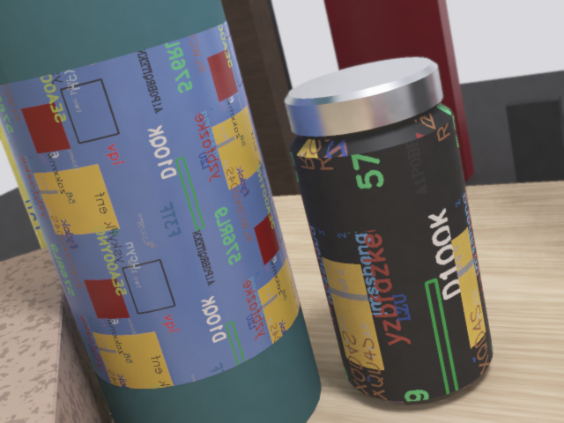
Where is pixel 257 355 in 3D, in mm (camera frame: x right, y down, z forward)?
(-9, 53, 265)

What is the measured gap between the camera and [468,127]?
3.864 m

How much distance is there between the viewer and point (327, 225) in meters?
0.260

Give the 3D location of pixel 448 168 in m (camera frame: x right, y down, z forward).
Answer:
(0.058, -0.015, 0.253)

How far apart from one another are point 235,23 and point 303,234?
1704 mm

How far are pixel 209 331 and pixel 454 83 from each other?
287.6cm

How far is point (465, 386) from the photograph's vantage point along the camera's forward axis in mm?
274

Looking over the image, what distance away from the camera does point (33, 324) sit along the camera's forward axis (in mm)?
277

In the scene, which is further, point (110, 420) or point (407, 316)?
point (110, 420)

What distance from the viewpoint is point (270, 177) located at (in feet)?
7.365

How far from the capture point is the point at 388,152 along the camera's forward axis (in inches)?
9.46

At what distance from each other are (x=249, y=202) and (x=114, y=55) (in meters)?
0.070

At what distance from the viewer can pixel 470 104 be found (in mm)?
4318

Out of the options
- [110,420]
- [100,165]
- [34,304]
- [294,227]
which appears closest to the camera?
[100,165]

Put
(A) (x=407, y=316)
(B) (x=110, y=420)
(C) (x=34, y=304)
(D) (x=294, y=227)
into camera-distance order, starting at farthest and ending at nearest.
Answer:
(D) (x=294, y=227)
(B) (x=110, y=420)
(C) (x=34, y=304)
(A) (x=407, y=316)

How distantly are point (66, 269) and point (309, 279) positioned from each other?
18.1 cm

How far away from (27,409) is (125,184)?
0.245 feet

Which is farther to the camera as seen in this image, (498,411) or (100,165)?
(498,411)

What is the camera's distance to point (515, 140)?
8.713 ft

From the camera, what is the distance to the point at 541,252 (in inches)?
14.70

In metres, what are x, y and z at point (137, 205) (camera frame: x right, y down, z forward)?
(-0.047, -0.002, 0.236)

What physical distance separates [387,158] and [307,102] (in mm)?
33

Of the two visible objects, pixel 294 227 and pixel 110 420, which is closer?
pixel 110 420
